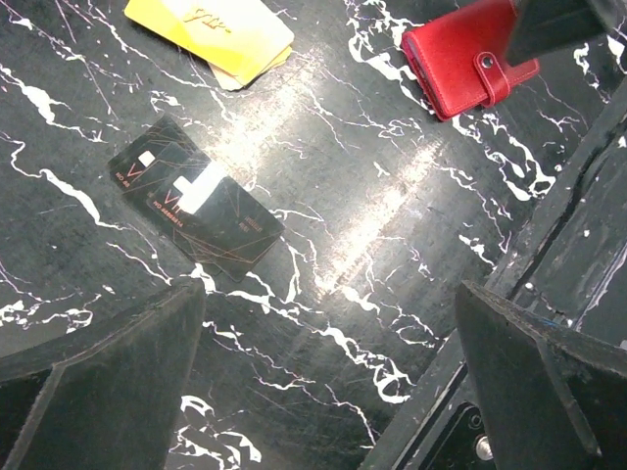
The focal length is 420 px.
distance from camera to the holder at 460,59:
13 inches
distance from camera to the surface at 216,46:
12 inches
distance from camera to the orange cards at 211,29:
12 inches
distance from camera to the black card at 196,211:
12 inches
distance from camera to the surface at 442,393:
14 inches
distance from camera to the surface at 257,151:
13 inches
